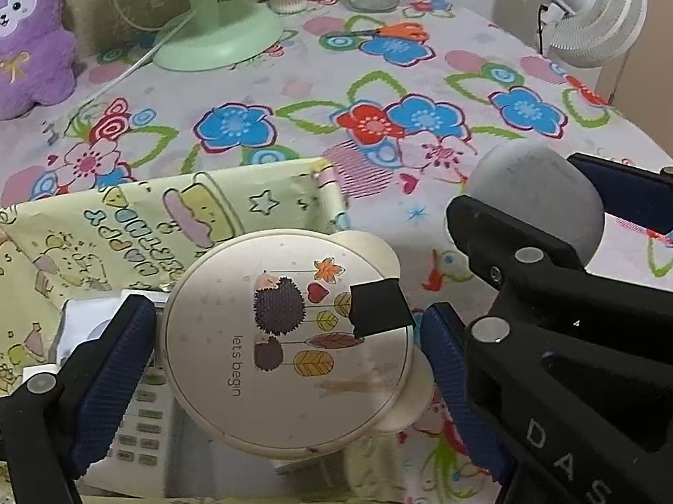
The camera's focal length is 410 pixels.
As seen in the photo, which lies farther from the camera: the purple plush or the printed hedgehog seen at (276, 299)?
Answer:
The purple plush
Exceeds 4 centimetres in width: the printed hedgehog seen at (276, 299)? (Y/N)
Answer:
N
